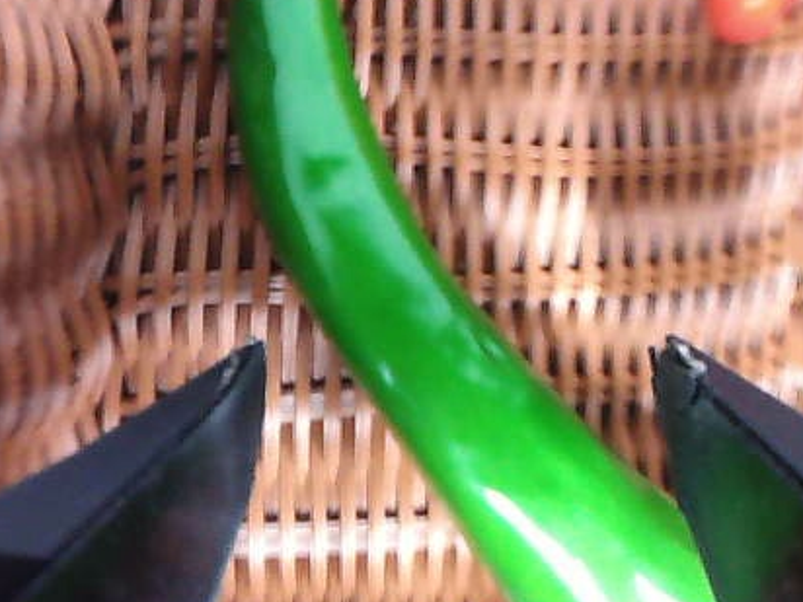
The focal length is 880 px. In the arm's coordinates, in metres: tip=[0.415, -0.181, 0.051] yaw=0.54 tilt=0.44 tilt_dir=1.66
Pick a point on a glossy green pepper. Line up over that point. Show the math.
Glossy green pepper: at (412, 328)
Spot straight below the gripper: (461, 368)
Error right in the picture ≈ -0.007 m
Error up in the picture ≈ 0.005 m
Picture right, in the arm's axes = (cos(yaw), sin(yaw)) = (cos(0.54), sin(0.54)) = (0.858, 0.514)
Picture up, in the arm's axes = (-sin(yaw), cos(yaw)) = (-0.514, 0.858)
Move = error right × picture right + error up × picture up = -0.007 × (0.858, 0.514) + 0.005 × (-0.514, 0.858) = (-0.009, 0.001) m
Target = tip + move = (0.415, -0.181) + (-0.009, 0.001) = (0.406, -0.180) m
Distance to move = √((-0.009)² + 0.001²) = 0.009 m
Lined up to begin with (within 0.02 m)? 0.009 < 0.02, so yes
